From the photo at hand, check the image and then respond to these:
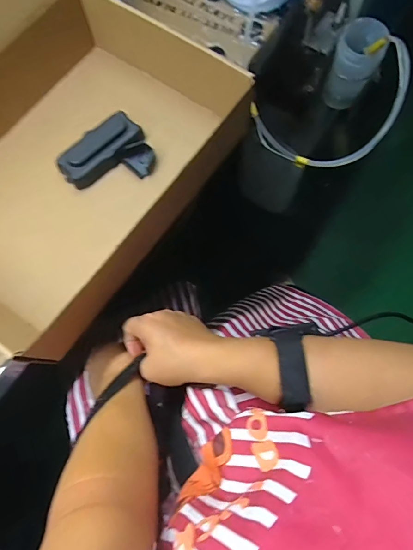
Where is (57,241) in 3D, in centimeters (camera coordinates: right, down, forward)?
(-19.4, -4.4, 46.4)

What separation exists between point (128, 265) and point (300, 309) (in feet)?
1.093

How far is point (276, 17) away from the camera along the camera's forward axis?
505 millimetres

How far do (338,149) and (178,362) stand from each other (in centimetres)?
71.2

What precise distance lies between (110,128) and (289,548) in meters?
0.436

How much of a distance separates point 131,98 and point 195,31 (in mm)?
150

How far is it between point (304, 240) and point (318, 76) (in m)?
0.635

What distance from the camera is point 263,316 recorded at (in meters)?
0.576

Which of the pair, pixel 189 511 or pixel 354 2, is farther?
pixel 354 2

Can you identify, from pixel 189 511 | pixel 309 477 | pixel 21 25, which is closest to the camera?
pixel 309 477

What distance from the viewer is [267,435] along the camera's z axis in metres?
0.225

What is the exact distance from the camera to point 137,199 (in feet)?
1.461

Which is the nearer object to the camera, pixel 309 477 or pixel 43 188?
pixel 309 477

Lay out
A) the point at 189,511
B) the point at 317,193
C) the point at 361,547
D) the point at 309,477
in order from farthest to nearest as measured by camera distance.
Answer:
the point at 317,193 > the point at 189,511 > the point at 309,477 > the point at 361,547

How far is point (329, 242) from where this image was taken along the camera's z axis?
1.170m

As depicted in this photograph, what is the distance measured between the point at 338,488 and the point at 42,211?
0.442m

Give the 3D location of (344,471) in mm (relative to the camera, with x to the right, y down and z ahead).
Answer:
(68, 97, 176)

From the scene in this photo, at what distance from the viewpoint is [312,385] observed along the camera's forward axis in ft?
0.931

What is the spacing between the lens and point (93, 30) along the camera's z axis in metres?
0.478

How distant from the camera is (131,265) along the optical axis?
0.381 metres

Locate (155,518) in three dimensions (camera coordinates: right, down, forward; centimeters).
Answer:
(-3.6, 17.1, 24.9)

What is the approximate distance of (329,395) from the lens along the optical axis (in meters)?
0.278

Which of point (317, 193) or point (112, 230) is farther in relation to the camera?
point (317, 193)
